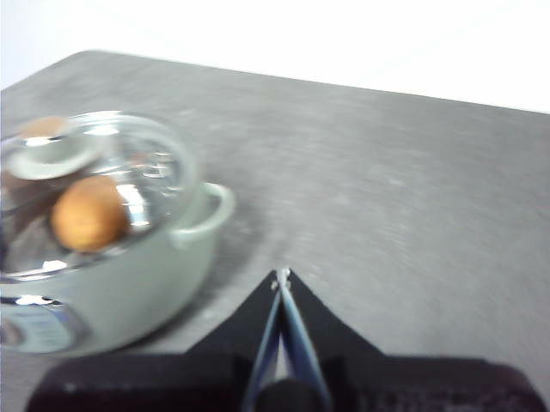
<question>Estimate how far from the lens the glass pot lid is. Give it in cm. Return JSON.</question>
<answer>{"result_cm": 39.3}</answer>
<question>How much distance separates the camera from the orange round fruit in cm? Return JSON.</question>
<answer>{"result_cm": 38.2}</answer>
